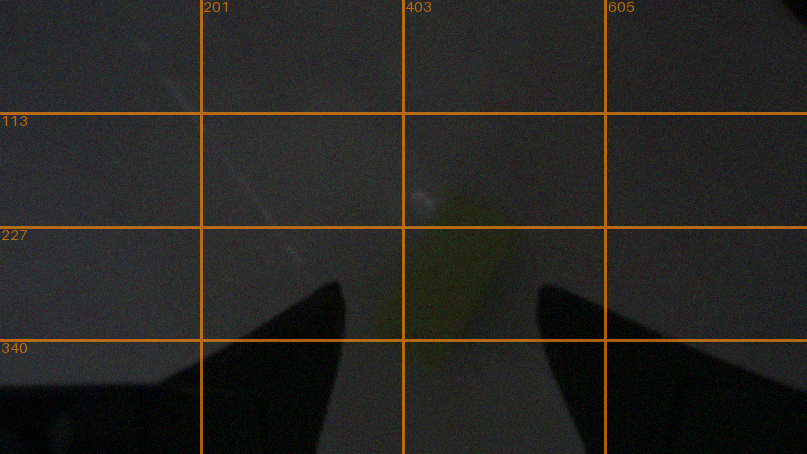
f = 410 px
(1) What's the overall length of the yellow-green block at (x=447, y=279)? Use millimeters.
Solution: ~63 mm
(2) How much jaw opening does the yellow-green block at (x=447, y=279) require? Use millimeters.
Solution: ~31 mm
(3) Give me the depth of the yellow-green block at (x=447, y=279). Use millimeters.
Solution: ~146 mm
